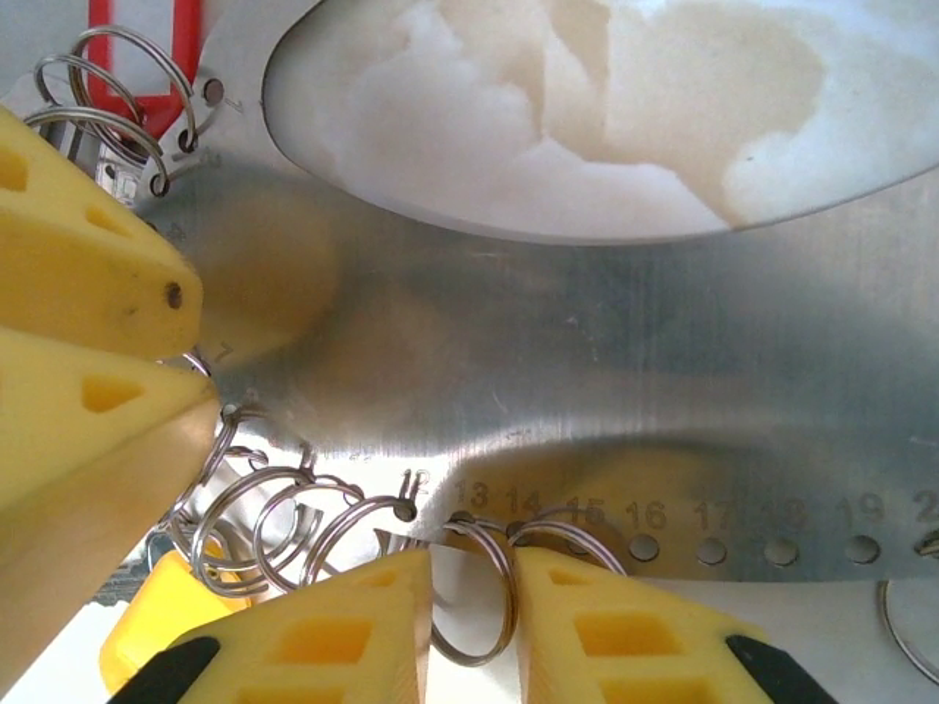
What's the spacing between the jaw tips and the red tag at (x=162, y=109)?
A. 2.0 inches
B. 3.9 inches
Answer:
B
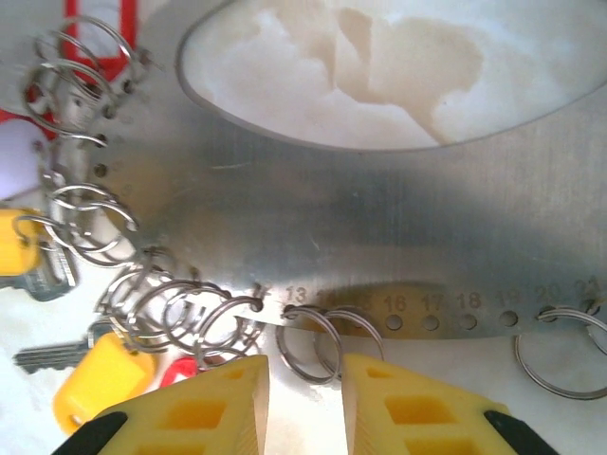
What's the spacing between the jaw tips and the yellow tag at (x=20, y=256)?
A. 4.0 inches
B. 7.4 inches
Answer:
A
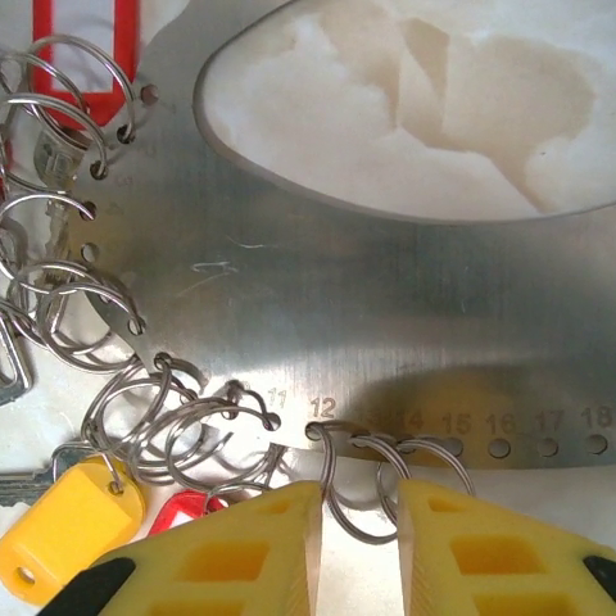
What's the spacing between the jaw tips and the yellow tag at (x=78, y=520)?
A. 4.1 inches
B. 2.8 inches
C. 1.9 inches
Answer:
B
